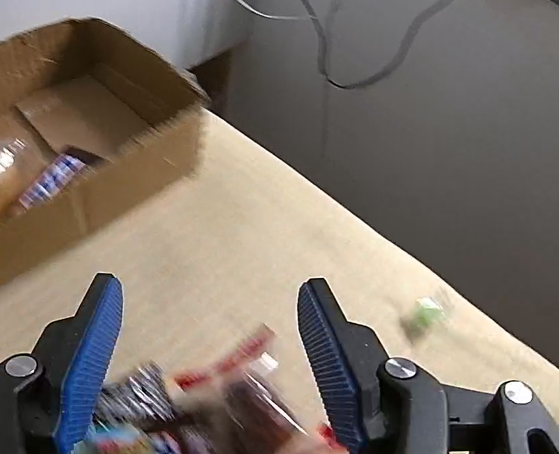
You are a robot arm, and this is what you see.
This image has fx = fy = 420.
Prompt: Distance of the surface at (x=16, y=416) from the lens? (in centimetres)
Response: 5.8

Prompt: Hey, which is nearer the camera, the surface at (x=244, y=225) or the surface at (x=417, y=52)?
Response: surface at (x=244, y=225)

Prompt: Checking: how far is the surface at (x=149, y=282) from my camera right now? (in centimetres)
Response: 24.1

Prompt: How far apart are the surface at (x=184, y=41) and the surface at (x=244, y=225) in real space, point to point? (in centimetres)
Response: 39.4

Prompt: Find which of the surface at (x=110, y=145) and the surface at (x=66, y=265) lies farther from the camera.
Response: surface at (x=110, y=145)

